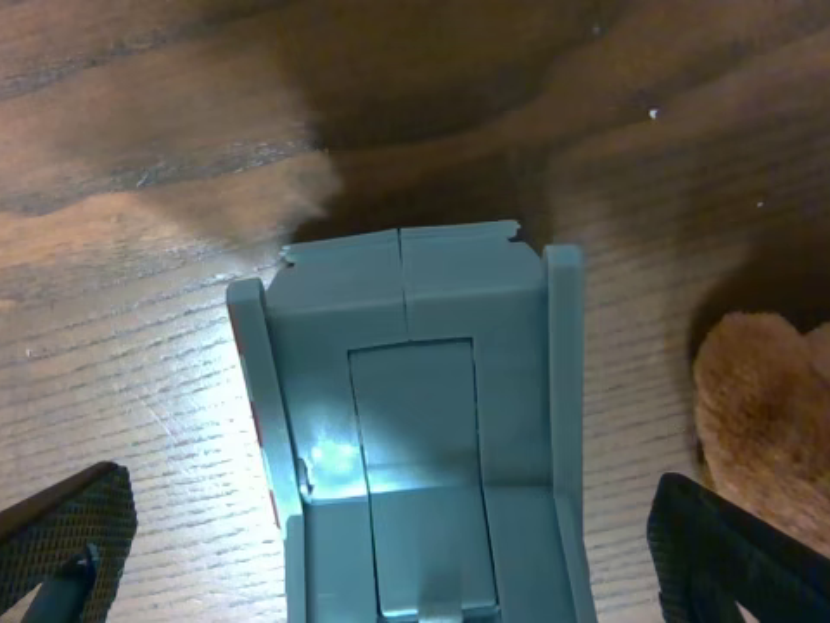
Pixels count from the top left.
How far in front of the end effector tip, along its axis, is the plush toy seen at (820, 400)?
18 millimetres

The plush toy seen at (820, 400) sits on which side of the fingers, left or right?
right

